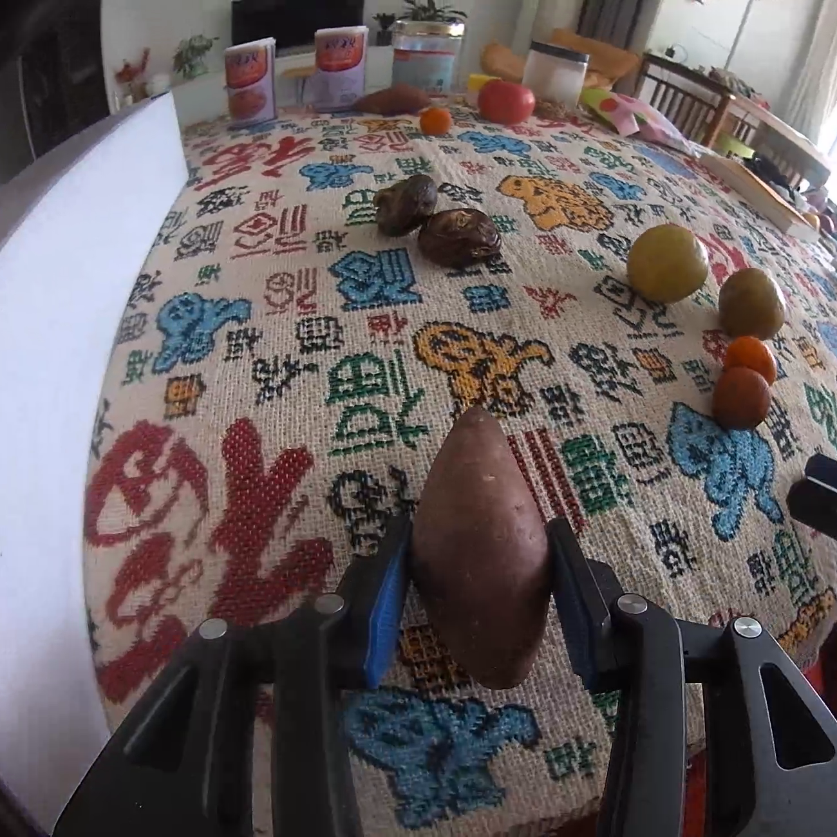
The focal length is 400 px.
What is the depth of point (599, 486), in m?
0.148
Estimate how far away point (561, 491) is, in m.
0.146
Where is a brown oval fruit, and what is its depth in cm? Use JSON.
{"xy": [479, 564], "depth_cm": 9.2}
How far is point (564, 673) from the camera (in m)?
0.111
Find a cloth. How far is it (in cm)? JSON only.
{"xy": [286, 391], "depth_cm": 15.0}
